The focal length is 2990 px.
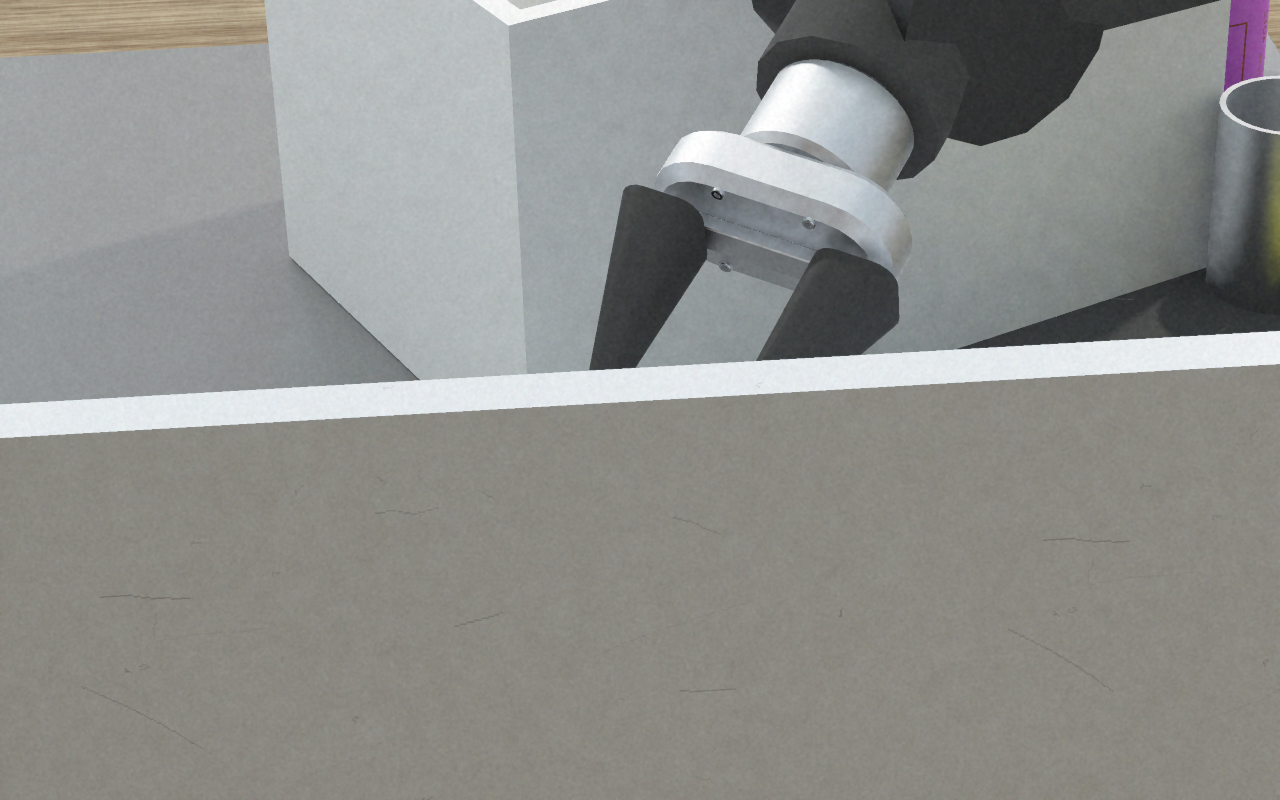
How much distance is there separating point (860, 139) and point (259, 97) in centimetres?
72.3

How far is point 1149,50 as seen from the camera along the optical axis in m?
1.39

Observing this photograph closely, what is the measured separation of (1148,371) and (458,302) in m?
0.49

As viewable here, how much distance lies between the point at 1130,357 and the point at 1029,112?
0.19 m

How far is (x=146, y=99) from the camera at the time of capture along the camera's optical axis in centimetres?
168.4

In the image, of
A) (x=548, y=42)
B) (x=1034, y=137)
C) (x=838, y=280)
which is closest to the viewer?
(x=838, y=280)

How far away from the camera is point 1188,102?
1.42 m

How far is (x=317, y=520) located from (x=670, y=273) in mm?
168

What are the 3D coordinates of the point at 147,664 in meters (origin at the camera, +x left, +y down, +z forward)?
(0.154, 0.083, 0.935)

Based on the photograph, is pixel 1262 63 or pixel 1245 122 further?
pixel 1262 63

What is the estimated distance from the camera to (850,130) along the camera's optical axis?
1024mm

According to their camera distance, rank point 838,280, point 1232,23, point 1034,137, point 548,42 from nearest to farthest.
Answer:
point 838,280 → point 548,42 → point 1034,137 → point 1232,23

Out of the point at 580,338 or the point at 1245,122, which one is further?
the point at 1245,122

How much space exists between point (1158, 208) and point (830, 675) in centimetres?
55.2

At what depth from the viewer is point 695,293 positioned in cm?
131.6

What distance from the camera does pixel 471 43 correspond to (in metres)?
1.24

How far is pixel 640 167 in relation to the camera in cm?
127.0

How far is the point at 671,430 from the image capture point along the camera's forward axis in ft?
2.97

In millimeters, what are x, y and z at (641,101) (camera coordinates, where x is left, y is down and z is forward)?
(-1, -125, 1256)

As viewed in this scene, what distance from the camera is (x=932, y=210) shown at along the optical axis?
1.37 meters

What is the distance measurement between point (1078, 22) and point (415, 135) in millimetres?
357

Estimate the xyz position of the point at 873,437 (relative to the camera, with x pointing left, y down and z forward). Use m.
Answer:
(-0.071, 0.011, 0.911)

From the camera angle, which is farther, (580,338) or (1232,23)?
(1232,23)
